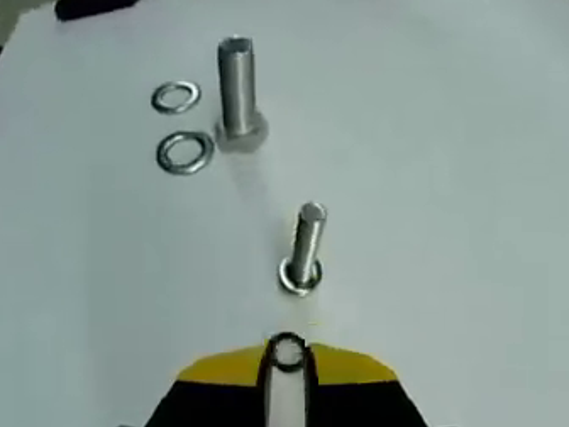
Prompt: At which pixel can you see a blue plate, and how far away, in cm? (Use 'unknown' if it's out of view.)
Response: unknown

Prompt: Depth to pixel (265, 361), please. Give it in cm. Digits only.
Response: 9.8

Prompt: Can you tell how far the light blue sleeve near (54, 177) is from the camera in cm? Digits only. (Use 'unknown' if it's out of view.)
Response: unknown

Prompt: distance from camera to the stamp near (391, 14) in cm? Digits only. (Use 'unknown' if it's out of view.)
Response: unknown

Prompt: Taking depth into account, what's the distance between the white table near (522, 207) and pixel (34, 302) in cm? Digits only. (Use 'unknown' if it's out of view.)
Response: 29.0

